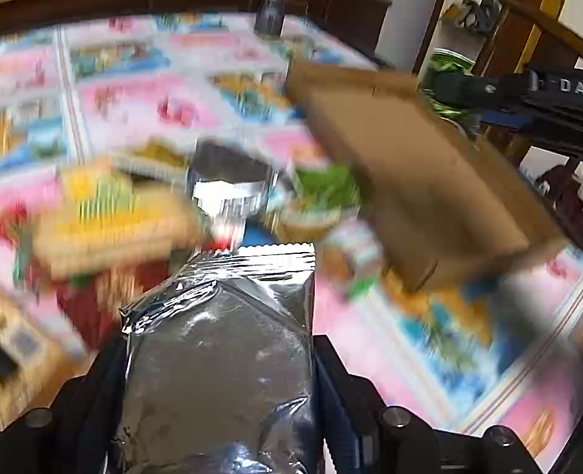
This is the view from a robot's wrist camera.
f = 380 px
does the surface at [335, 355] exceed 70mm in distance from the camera Yep
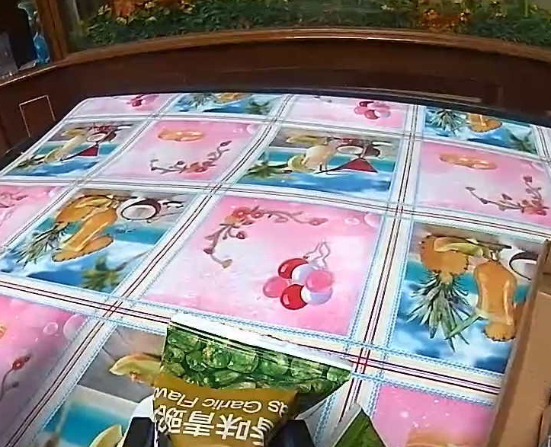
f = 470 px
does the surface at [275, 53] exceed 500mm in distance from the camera Yep
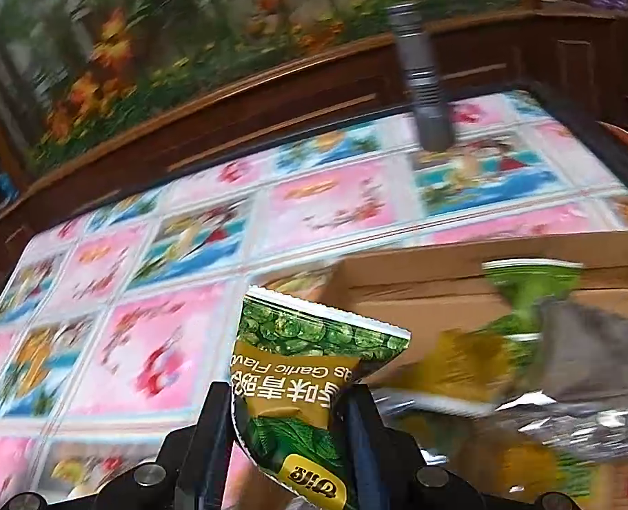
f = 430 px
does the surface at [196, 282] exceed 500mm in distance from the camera Nope
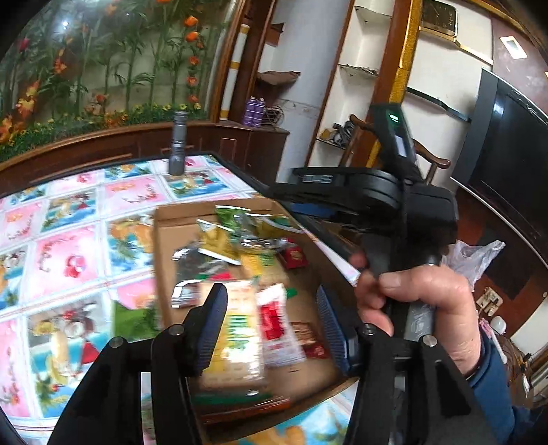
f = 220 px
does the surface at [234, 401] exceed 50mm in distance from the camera Yep
